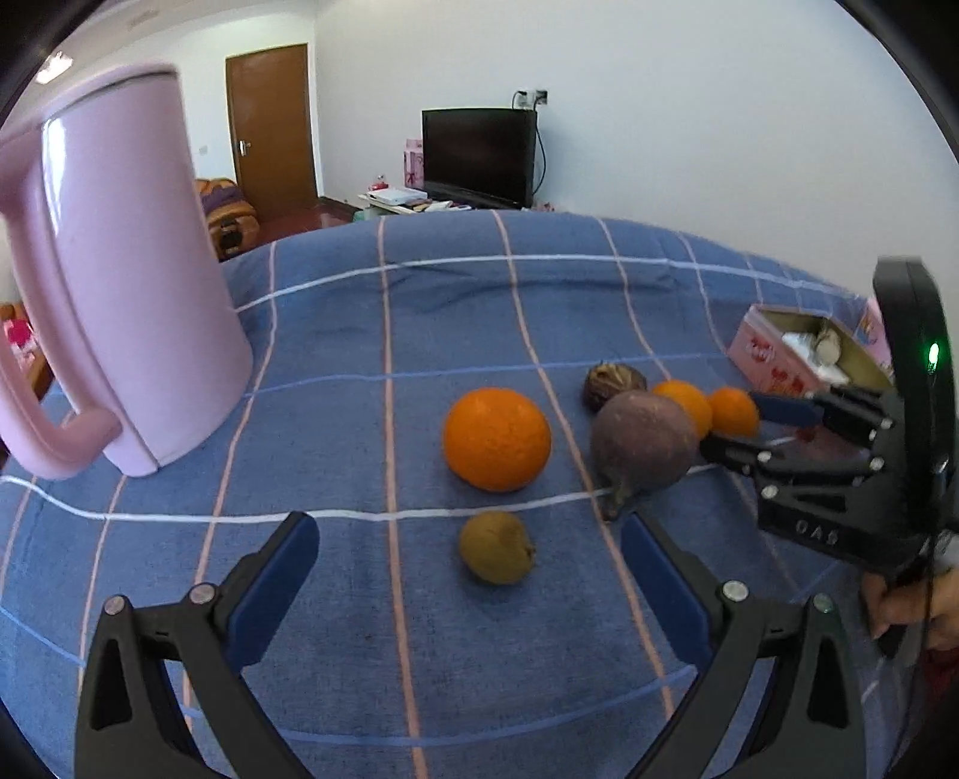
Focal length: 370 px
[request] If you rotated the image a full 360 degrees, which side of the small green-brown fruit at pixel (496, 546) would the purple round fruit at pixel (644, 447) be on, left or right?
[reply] right
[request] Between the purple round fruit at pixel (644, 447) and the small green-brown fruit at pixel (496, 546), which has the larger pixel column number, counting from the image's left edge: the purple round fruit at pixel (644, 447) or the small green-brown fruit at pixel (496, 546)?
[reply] the purple round fruit
